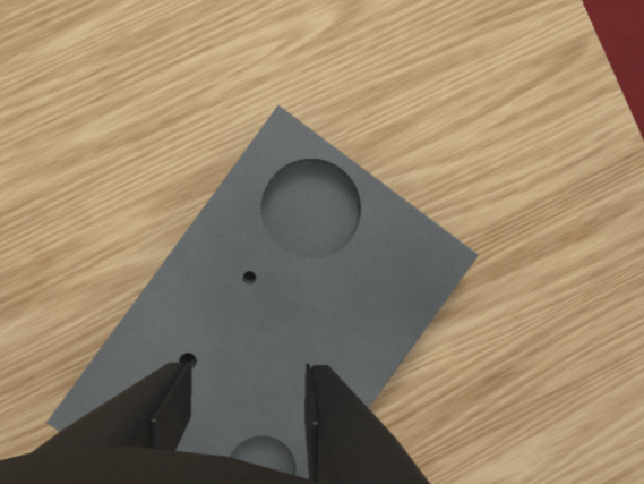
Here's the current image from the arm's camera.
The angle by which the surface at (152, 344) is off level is 0°.
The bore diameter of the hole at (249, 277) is 0.2 inches.
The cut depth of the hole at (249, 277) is 0.4 inches.
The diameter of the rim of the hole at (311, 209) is 1.5 inches.
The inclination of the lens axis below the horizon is 81°.
